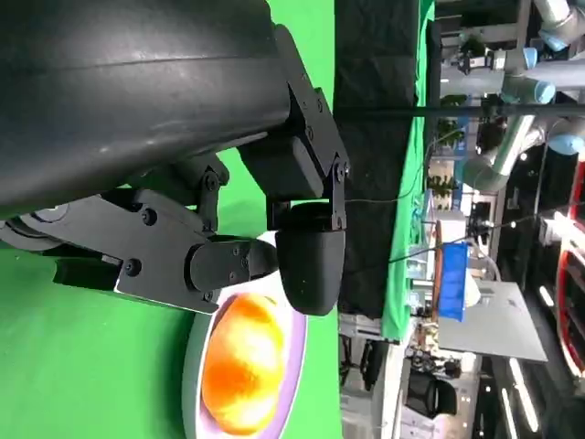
Operator: Looking at this photo, is the spot at (x=116, y=381) or the plate @ (x=196, y=367) farther from where the picture was taken?
Robot: the plate @ (x=196, y=367)
Operator: Would the spot at (x=87, y=367) be more than 9 cm from the camera in this shot? Write 1 for yes and 0 for no.
Robot: 1
Operator: Work out how far the spot at (x=473, y=72) is from the camera's viewpoint. Answer in centimetres.
Robot: 146.0 cm
Operator: please estimate depth for the spot at (x=188, y=345)
Answer in centimetres.
Robot: 22.0 cm
